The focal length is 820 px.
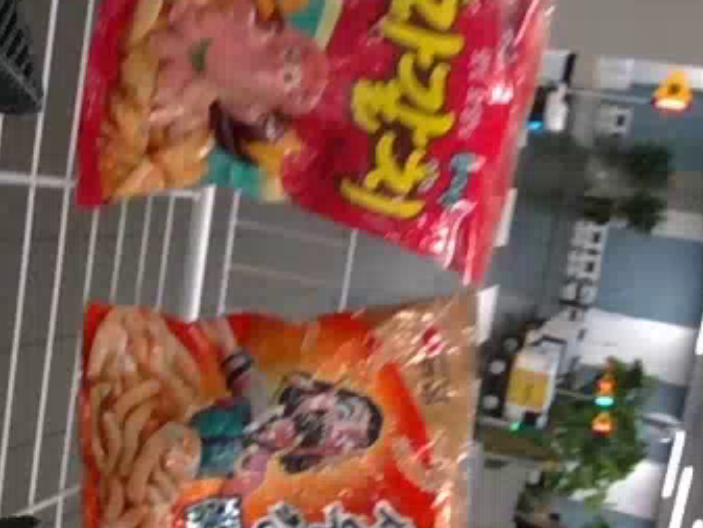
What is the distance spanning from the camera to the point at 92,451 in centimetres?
42.5

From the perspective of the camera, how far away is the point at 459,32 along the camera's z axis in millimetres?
401

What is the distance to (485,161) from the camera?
42.0 cm

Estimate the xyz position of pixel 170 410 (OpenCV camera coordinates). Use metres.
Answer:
(-0.093, 0.075, 0.417)

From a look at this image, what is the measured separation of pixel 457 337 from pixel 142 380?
0.17 meters

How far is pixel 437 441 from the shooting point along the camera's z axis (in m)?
0.44

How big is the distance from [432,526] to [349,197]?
0.19m

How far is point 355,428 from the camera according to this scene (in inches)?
16.78

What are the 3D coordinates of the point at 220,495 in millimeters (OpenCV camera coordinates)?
(-69, 122, 425)

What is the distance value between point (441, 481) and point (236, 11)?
26.3cm

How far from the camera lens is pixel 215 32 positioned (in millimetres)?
372

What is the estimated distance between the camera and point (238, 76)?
1.216ft

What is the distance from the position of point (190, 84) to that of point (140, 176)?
2.03 inches

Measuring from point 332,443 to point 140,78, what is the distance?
0.20m

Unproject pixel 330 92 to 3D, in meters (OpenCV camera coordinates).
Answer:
(-0.009, -0.078, 0.381)

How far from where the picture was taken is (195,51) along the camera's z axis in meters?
0.37

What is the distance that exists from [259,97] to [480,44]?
0.11 meters

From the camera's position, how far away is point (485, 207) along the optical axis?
0.43 meters
